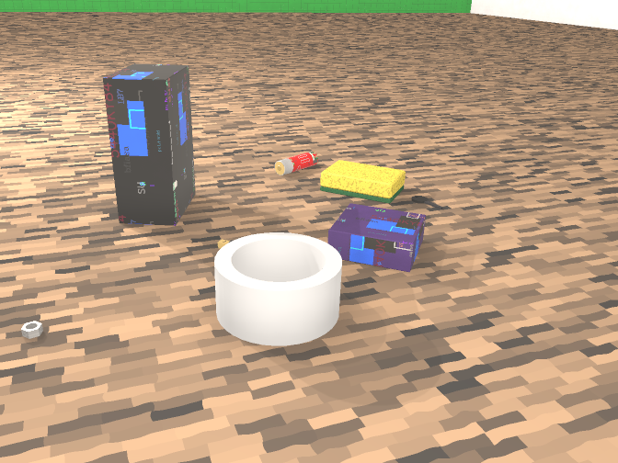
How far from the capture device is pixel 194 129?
1.009 m

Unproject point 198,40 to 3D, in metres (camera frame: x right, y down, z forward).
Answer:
(-0.442, -0.762, 2.275)

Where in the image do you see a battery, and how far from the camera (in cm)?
(295, 163), 80.0 cm

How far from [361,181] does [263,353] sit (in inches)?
13.51

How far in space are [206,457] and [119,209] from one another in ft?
1.189

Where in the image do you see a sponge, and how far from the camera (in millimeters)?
(362, 181), 714 millimeters

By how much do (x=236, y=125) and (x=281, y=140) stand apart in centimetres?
12.6

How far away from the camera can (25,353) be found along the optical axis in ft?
1.358

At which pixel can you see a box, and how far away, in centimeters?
[378,236], 54.8 centimeters

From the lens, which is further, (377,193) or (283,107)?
(283,107)

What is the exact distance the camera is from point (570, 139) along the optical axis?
1.029 m

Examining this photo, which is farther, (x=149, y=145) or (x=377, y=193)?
(x=377, y=193)

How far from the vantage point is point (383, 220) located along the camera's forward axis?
58.4 centimetres

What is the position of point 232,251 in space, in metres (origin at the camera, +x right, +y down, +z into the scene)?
(-0.063, 0.016, 0.470)

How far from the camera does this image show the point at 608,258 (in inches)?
23.25

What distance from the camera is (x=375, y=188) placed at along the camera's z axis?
2.332ft

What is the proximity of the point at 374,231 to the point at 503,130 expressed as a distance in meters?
0.621

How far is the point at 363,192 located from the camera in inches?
28.32

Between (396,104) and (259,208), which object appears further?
(396,104)

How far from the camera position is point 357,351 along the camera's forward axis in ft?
1.414

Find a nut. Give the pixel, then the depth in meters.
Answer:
(31, 330), 0.429 meters
